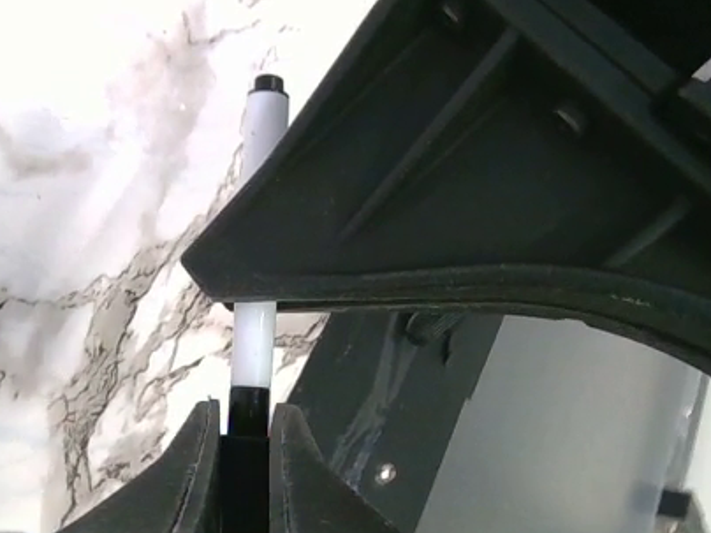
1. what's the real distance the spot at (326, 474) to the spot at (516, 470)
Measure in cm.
Estimated: 37.4 cm.
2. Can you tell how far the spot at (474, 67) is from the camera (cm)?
13.3 cm from the camera.
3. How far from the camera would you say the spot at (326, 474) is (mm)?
Roughly 98 mm from the viewpoint.
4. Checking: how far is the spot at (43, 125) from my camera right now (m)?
About 0.198 m.
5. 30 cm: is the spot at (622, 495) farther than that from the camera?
Yes.
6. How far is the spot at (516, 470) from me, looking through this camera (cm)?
I'd say 44.2 cm.
